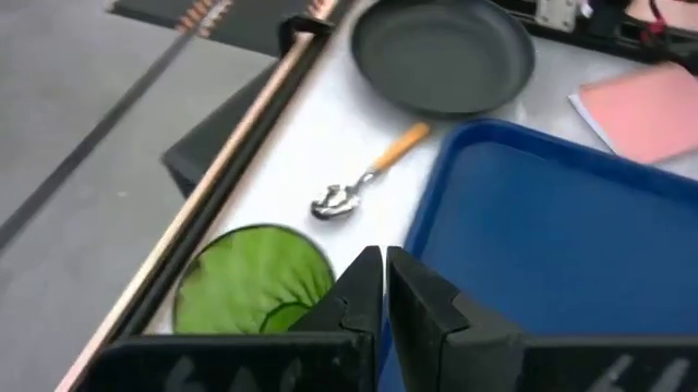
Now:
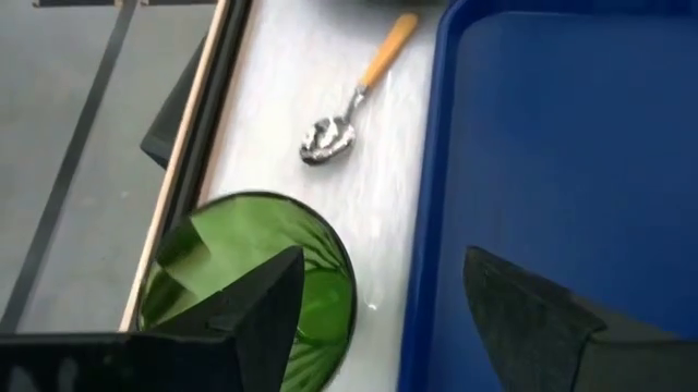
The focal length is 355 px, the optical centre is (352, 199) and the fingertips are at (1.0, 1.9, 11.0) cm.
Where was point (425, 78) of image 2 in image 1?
[425, 176]
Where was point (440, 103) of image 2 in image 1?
[431, 197]
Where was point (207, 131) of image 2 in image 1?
[239, 169]
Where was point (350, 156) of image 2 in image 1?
[350, 219]
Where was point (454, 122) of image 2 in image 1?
[438, 215]
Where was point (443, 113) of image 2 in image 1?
[431, 206]
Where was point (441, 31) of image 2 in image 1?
[445, 144]
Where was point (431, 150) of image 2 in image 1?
[416, 229]
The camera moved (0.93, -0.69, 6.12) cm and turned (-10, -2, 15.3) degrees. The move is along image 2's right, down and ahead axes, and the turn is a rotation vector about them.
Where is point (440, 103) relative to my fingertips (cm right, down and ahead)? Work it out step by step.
In image 1: (431, 197)
Lens distortion: small
With the camera's turn undone = (431, 197) rotated by (10, 2, -15.3) degrees = (434, 111)
Disparity in y = 111 − 103 = 8 px, too small to triangulate
Depth by eye ≈ 29.0 cm
Right of the camera = (x − centre x) × depth ÷ focal length = (440 − 352) × 29.0 ÷ 355 = 7.2 cm
Down from the camera = (y − centre y) × depth ÷ focal length = (103 − 199) × 29.0 ÷ 355 = -7.8 cm
From the fingertips = (right, down, depth) − fingertips = (7.2, -7.8, 29.0) − (1.0, 1.9, 11.0) = (6.2, -9.7, 18.0) cm
Would closing now pinch that exact spot? no
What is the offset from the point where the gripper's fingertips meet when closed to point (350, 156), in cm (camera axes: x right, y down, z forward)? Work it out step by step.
In image 1: (350, 219)
Lens distortion: small
With the camera's turn undone = (350, 219) rotated by (10, 2, -15.3) degrees = (359, 156)
Disparity in x = 359 − 350 = 9 px, too small to triangulate
Depth by eye ≈ 30.5 cm
Right of the camera = (x − centre x) × depth ÷ focal length = (350 − 352) × 30.5 ÷ 355 = -0.2 cm
Down from the camera = (y − centre y) × depth ÷ focal length = (156 − 199) × 30.5 ÷ 355 = -3.7 cm
From the fingertips = (right, down, depth) − fingertips = (-0.2, -3.7, 30.5) − (1.0, 1.9, 11.0) = (-1.2, -5.6, 19.5) cm
Would closing now pinch that exact spot? no
